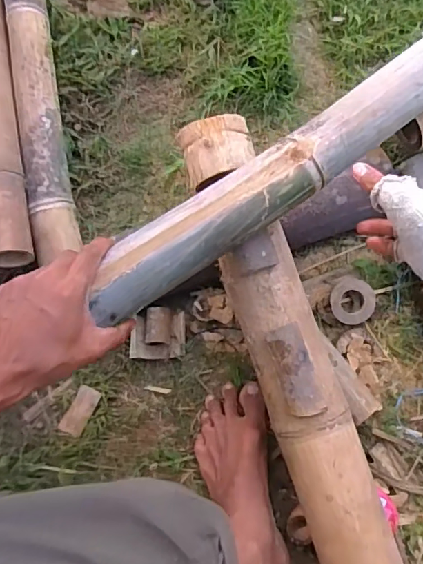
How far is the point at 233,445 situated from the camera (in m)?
0.642

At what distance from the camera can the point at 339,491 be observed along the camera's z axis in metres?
0.530

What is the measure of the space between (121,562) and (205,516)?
0.396 ft

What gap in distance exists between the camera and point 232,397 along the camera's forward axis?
683 millimetres

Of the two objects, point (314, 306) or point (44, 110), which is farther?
point (44, 110)

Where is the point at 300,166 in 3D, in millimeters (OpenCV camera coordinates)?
(94, -121, 500)

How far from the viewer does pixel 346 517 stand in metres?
0.527

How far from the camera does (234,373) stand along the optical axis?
0.691 metres

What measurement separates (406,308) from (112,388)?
16.87 inches

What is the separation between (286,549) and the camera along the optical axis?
0.604 metres

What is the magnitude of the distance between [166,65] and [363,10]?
13.55 inches

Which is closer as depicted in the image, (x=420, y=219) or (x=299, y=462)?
(x=420, y=219)

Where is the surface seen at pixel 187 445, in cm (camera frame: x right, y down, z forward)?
(-2.9, 21.7, 68.2)

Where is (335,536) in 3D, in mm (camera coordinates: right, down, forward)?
(135, 271, 530)

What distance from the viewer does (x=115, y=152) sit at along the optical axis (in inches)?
31.49

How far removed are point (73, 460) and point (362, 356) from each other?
1.334 ft

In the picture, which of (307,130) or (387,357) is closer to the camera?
(307,130)

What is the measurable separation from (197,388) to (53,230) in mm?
301

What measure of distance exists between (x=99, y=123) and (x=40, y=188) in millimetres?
160

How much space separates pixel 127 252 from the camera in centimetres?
49.8

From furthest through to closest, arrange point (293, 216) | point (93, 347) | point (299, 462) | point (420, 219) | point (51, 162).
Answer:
point (51, 162) → point (293, 216) → point (299, 462) → point (93, 347) → point (420, 219)

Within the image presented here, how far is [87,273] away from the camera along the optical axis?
1.560 ft

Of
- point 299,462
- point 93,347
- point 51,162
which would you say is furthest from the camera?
point 51,162
